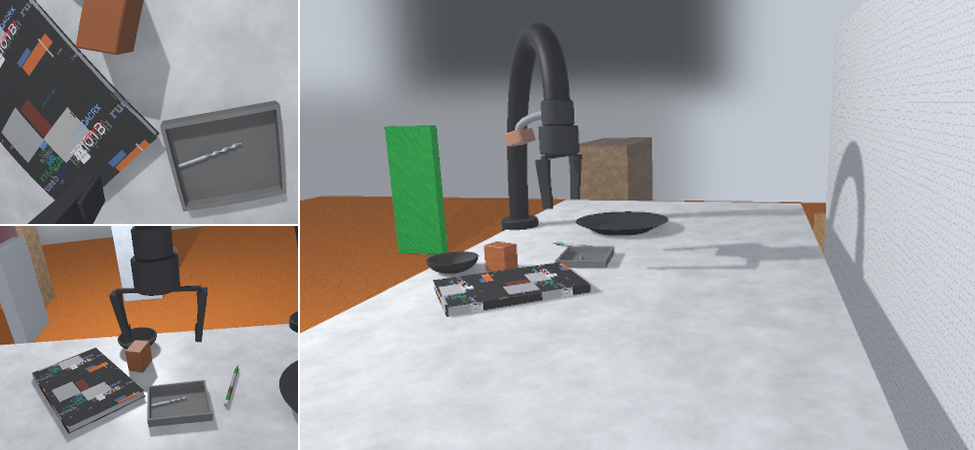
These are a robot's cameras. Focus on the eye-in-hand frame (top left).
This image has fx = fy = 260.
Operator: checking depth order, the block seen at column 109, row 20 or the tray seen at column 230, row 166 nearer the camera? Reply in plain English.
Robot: In the depth comparison of the block seen at column 109, row 20 and the tray seen at column 230, row 166, the closer one is the block.
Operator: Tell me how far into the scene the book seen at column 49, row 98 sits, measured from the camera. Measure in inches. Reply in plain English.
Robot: The depth of the book seen at column 49, row 98 is 9.3 in.
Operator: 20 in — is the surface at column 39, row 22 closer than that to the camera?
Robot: Yes.
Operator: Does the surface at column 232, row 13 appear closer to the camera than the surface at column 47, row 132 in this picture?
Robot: Yes.
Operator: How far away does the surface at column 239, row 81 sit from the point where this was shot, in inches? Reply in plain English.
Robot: The distance from the camera to the surface at column 239, row 81 is 8.2 in.
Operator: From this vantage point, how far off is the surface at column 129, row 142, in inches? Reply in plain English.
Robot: Seen from the camera, the surface at column 129, row 142 lies at a depth of 9.0 in.
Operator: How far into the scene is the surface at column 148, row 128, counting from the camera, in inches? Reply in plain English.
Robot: The surface at column 148, row 128 sits 9.0 in from the camera.
